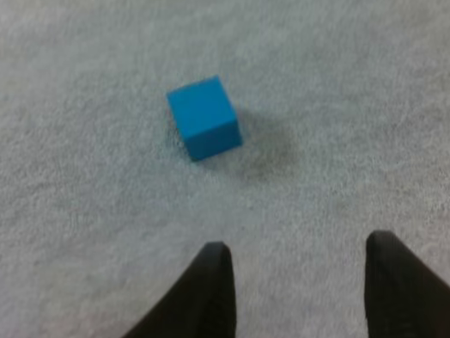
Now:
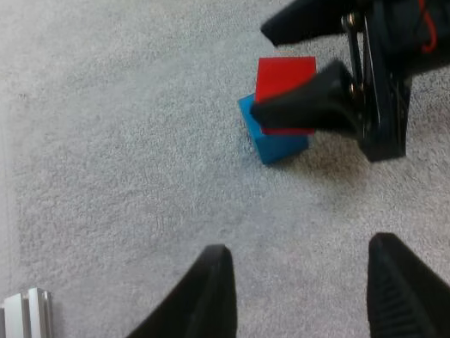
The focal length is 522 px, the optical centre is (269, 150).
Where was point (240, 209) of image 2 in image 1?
[165, 209]
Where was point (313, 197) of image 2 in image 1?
[244, 200]
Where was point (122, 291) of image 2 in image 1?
[27, 296]
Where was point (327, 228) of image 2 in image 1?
[258, 234]
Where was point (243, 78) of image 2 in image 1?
[174, 66]
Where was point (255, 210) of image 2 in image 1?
[182, 211]
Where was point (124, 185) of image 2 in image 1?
[34, 176]
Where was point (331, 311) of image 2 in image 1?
[257, 322]
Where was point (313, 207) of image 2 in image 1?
[244, 211]
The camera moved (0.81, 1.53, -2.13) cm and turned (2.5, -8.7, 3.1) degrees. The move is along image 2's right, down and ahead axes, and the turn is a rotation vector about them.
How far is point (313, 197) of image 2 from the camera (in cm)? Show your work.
Same point in image 1: (244, 200)
Lens distortion: small
With the camera's turn undone = (244, 200) rotated by (-2.5, 8.7, -3.1) degrees = (327, 223)
Disparity in y = 223 - 197 = 26 px
Pixels from centre = 223 - 150 = 73 px
Depth = (focal length × move down - pixels from centre × move ahead) / disparity = (522 × 1.53 - 73 × (-2.13)) / 26 = (798.66 - (-155.49)) / 26 = 954.15 / 26 = 36.7 cm
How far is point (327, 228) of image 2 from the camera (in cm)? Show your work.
Same point in image 1: (258, 234)
Lens distortion: small
With the camera's turn undone = (258, 234) rotated by (-2.5, 8.7, -3.1) degrees = (343, 257)
Disparity in y = 257 - 228 = 29 px
Pixels from centre = 257 - 150 = 107 px
Depth = (focal length × move down - pixels from centre × move ahead) / disparity = (522 × 1.53 - 107 × (-2.13)) / 29 = (798.66 - (-227.91)) / 29 = 1026.57 / 29 = 35.4 cm
